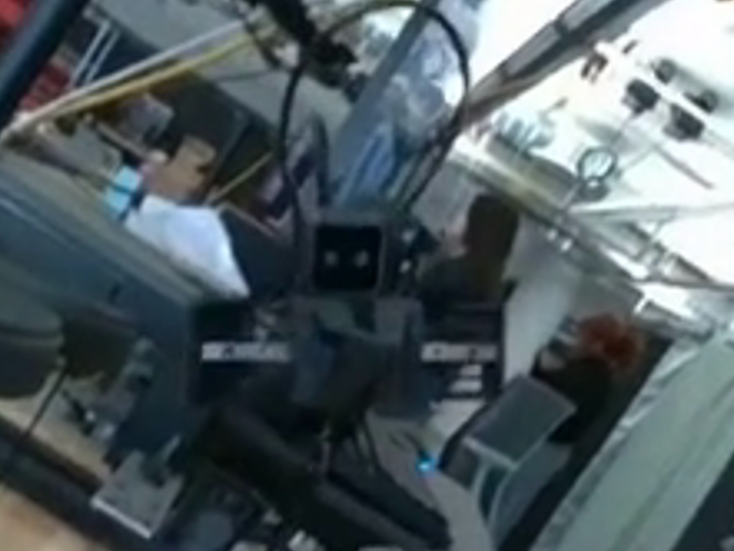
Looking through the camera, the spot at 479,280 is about 63.1 centimeters away.
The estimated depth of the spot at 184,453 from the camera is 70.2 centimeters.
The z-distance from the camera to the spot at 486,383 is 64.2 centimeters.
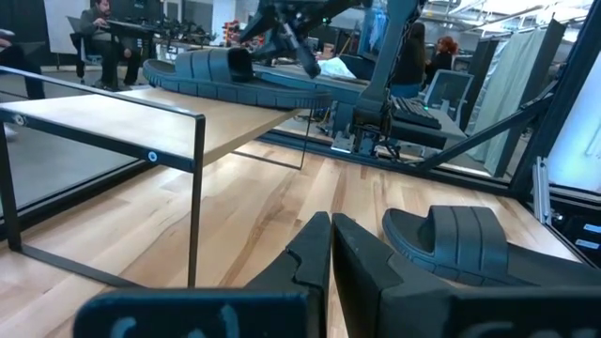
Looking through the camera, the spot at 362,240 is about 8.0 centimeters away.
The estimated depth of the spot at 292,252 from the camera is 7.3 centimeters.
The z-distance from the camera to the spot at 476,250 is 37.5 centimeters.
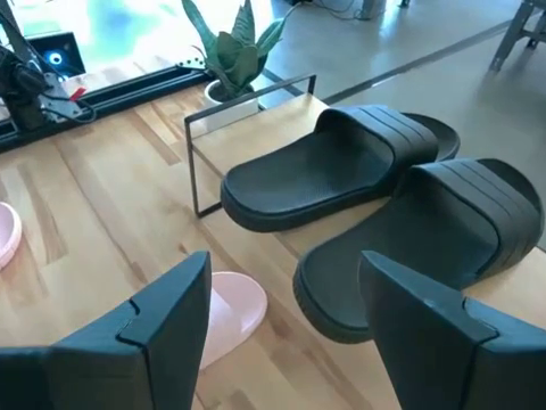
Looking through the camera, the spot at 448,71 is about 251.5 centimeters away.
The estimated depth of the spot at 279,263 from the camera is 51.5 centimeters.
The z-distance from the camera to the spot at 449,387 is 6.8 centimeters.
